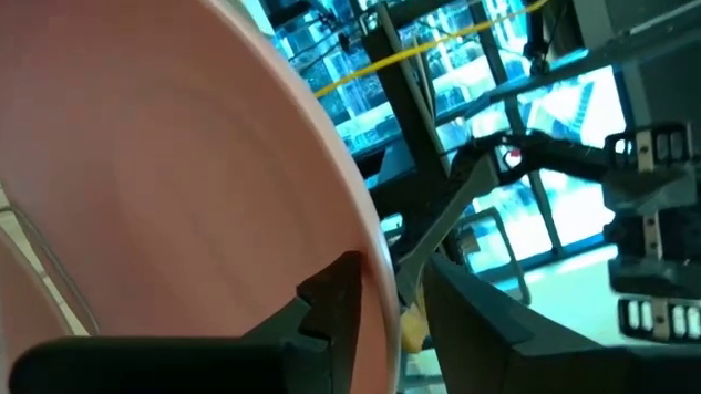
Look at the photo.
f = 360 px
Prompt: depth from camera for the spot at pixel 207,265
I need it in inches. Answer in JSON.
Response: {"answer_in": 5.7}

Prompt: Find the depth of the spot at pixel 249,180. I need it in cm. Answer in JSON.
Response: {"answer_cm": 12.3}

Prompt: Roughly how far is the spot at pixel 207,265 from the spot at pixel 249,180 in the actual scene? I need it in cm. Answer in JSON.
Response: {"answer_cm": 4.5}

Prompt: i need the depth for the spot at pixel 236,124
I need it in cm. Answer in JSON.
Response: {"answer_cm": 11.4}

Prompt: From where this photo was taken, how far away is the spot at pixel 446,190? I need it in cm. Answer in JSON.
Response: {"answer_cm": 54.2}

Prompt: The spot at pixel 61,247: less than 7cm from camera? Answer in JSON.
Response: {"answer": false}

